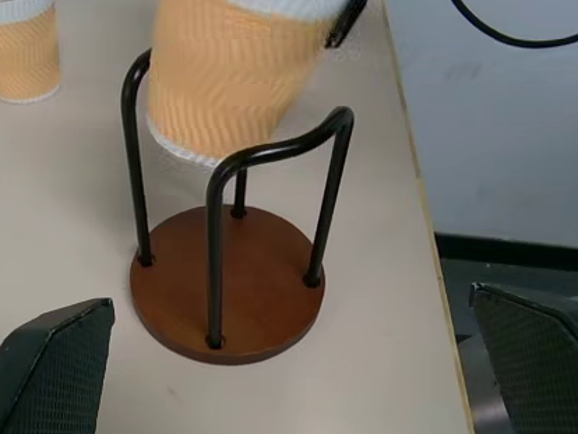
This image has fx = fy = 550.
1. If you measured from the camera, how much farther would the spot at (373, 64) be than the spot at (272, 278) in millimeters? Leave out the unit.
175
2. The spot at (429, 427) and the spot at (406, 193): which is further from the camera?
spot at (406, 193)
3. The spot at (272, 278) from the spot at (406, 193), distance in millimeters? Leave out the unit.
119
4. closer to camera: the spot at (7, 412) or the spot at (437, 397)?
spot at (7, 412)
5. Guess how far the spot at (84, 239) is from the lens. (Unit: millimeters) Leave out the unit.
295
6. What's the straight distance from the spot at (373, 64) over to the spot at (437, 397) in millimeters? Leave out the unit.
289
